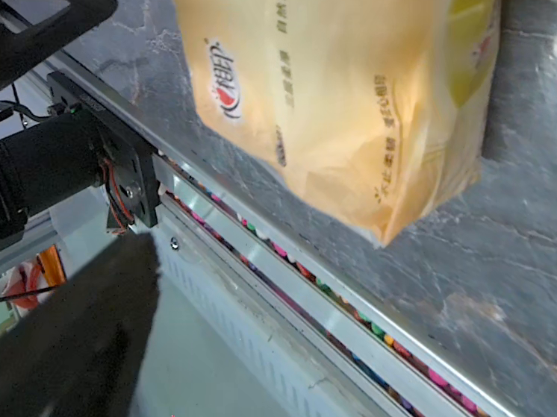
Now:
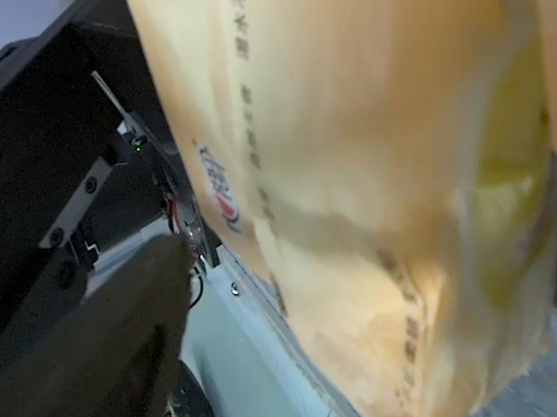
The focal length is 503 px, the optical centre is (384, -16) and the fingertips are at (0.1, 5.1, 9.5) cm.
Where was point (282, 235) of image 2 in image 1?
[297, 85]
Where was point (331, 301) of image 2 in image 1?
[325, 142]
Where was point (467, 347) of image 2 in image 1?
[435, 135]
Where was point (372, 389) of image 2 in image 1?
[355, 200]
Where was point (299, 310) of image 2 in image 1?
[296, 156]
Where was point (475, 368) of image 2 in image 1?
[438, 154]
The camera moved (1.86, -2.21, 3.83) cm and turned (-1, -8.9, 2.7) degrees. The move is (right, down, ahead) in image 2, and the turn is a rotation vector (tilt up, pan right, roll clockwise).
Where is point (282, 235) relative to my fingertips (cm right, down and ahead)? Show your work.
Match in image 1: (297, 85)
Lens distortion: small
Without the rotation = (297, 85) rotated by (1, 8.9, -2.7) degrees = (381, 77)
Parallax in y = 77 - 235 = -158 px
Pixels from centre = 77 - (-16) = 93 px
Depth = (focal length × move down - pixels from centre × move ahead) / parallax = (503 × (-2.21) - 93 × 3.83) / (-158) = (-1111.63 - 356.19) / (-158) = -1467.82 / (-158) = 9.3 cm
Right of the camera ≈ -1.9 cm
Down from the camera ≈ 4.3 cm
Offset = (right, down, depth) - fingertips = (-1.9, 4.3, 9.3) - (0.1, 5.1, 9.5) = (-2.0, -0.8, -0.2) cm
If I closed now, would that point be between the fingertips? yes
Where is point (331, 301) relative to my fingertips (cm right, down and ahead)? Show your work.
Match in image 1: (325, 142)
Lens distortion: small
Without the rotation = (325, 142) rotated by (1, 8.9, -2.7) degrees = (411, 132)
Parallax in y = 132 - 301 = -169 px
Pixels from centre = 132 - (-16) = 148 px
Depth = (focal length × move down - pixels from centre × move ahead) / parallax = (503 × (-2.21) - 148 × 3.83) / (-169) = (-1111.63 - 566.84) / (-169) = -1678.47 / (-169) = 9.9 cm
Right of the camera ≈ -1.1 cm
Down from the camera ≈ 5.9 cm
Offset = (right, down, depth) - fingertips = (-1.1, 5.9, 9.9) - (0.1, 5.1, 9.5) = (-1.2, 0.8, 0.4) cm
If I closed now, would that point be between the fingertips? yes
